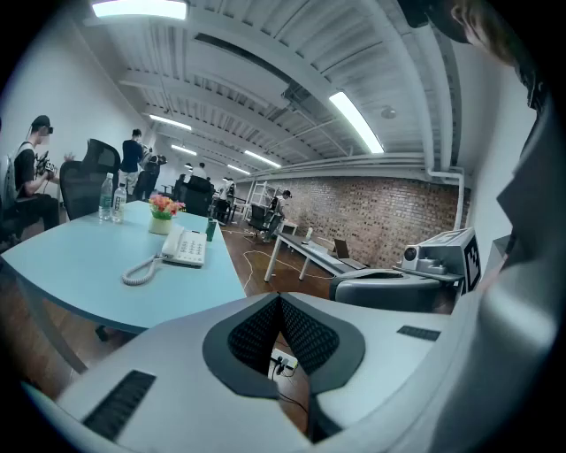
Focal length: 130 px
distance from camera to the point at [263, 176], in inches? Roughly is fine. 218 inches.
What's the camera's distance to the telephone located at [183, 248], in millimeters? 440 millimeters.
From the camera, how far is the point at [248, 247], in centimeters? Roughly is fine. 296 centimeters.
